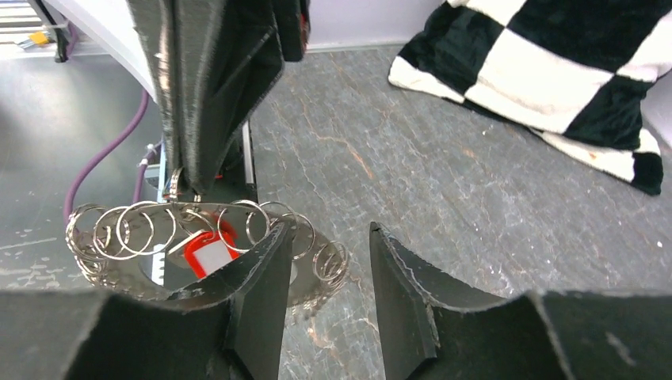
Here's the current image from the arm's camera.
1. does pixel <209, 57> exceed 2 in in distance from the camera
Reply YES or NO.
YES
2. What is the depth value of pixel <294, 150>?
The camera is 51.7 cm from pixel <294, 150>.
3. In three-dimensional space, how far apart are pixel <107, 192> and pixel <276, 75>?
That's roughly 39.6 cm.
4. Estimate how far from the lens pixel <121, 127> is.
I'd estimate 50.8 cm.
